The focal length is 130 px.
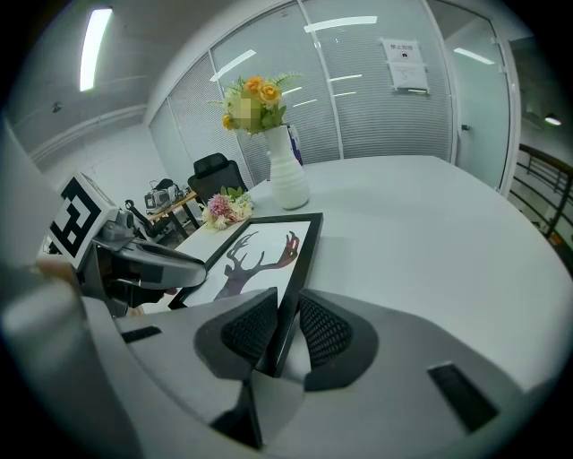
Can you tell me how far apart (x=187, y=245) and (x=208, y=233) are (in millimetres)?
76

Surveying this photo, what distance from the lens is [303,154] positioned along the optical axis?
1.26m

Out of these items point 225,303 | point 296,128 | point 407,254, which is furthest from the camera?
point 296,128

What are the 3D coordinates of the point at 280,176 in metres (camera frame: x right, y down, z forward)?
(-0.017, -0.115, 0.307)

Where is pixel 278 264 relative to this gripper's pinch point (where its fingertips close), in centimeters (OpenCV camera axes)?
(-0.3, -0.9, 3.8)

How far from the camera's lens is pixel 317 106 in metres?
0.94

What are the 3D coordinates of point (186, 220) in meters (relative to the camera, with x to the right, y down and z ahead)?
(-2.437, -0.120, 2.804)

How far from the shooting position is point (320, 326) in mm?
74

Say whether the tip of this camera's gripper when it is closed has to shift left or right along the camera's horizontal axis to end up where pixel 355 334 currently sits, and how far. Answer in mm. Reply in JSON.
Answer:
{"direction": "right", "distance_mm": 38}

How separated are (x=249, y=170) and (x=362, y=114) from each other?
134.3 cm

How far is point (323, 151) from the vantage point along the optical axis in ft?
3.85

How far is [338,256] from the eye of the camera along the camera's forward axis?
190mm

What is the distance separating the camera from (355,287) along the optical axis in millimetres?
144

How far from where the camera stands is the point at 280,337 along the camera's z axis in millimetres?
91

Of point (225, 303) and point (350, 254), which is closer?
point (225, 303)

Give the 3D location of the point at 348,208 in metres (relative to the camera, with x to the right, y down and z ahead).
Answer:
(0.138, -0.038, 0.290)

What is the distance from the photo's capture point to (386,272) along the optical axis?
146 mm

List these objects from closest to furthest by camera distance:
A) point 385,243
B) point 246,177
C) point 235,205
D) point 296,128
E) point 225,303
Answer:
point 225,303, point 385,243, point 235,205, point 296,128, point 246,177

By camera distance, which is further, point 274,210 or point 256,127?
point 274,210

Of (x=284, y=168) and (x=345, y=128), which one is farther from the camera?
(x=345, y=128)

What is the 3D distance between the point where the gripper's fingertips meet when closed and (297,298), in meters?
0.02

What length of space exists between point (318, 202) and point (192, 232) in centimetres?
276.5

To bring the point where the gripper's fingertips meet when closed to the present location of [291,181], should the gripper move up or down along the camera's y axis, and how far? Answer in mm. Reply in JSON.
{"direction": "up", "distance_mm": 155}

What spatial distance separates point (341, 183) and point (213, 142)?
1.85 m

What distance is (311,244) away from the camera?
151 millimetres

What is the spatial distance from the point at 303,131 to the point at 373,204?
1190mm

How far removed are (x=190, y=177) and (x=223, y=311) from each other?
1.42 metres
